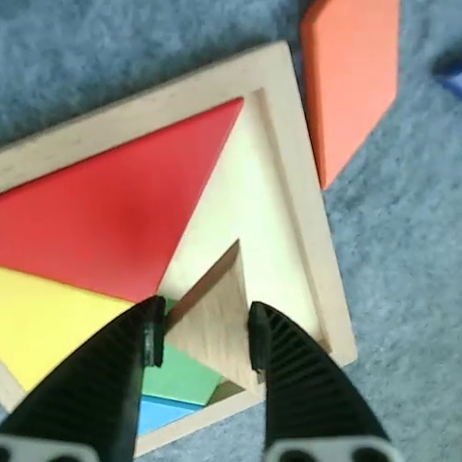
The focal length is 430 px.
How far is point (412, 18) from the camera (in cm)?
12.7
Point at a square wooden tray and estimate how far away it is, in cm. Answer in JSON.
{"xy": [298, 154], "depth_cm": 12.7}
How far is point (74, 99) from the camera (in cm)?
11.5
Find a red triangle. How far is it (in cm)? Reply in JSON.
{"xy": [103, 213], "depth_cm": 12.0}
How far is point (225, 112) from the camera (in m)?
0.116
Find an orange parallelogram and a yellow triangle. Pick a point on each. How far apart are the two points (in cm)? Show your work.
Orange parallelogram: at (351, 81), depth ~ 12.0 cm
Yellow triangle: at (24, 307), depth ~ 12.6 cm
Offset across the image ~ 11.3 cm
Depth offset = 12.6 - 12.0 = 0.6 cm
Straight-line distance = sqrt(offset across the image**2 + depth offset**2) = sqrt(11.3**2 + 0.6**2) = 11.3 cm
